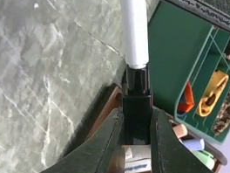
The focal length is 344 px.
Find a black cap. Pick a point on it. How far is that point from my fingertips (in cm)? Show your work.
Where the fingertips would meet: pixel (138, 115), depth ≈ 14.9 cm
Black cap: pixel (137, 97), depth ≈ 13.4 cm
Ahead = object depth - fingertip depth = 13.4 - 14.9 = -1.5 cm
Right of the fingertips ≈ 0.0 cm
Down from the fingertips ≈ -0.9 cm
Distance = √(ahead² + right² + down²) = √((-1.5)² + 0.0² + (-0.9)²) = 1.7 cm
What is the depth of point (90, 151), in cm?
9.4
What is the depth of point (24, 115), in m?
0.310
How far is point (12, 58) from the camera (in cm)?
27.8
